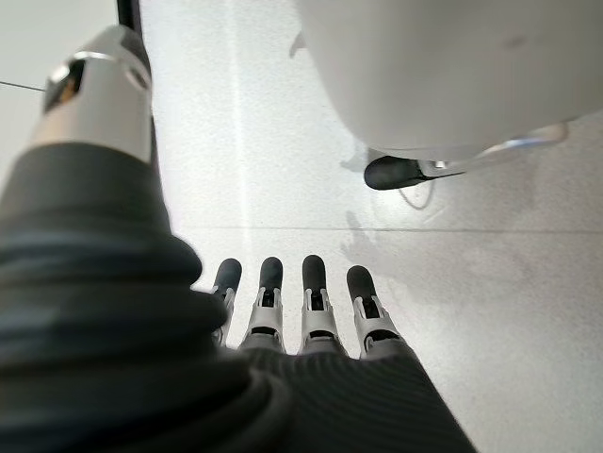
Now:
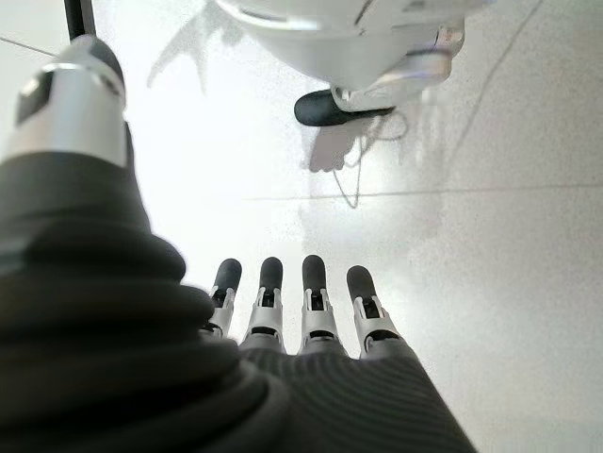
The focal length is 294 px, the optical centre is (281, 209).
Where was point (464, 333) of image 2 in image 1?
[480, 364]
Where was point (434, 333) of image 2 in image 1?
[449, 362]
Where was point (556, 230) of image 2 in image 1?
[576, 262]
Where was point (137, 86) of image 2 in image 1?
[172, 126]
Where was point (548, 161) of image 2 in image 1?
[563, 191]
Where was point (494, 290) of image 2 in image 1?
[511, 321]
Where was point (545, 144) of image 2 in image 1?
[558, 174]
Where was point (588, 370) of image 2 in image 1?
out of view
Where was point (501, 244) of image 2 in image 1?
[517, 274]
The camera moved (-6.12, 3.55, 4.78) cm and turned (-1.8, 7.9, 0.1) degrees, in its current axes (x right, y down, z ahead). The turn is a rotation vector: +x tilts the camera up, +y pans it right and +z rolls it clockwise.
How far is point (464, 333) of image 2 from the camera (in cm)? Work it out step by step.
In image 1: (480, 364)
Lens distortion: too large to triangulate
Depth by eye ≈ 60.9 cm
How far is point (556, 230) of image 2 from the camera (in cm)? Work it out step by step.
In image 1: (576, 262)
Lens distortion: too large to triangulate
Depth by eye ≈ 54.9 cm
